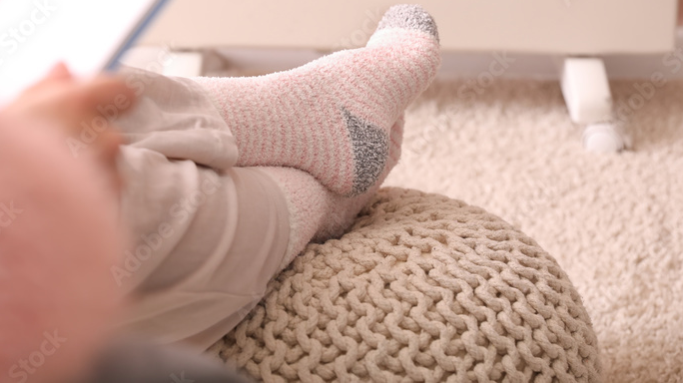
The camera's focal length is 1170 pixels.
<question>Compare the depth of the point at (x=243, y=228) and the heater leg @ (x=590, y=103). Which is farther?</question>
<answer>heater leg @ (x=590, y=103)</answer>
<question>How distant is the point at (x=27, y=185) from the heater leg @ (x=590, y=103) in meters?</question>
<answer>1.05</answer>
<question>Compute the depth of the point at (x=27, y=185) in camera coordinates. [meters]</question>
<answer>0.50</answer>
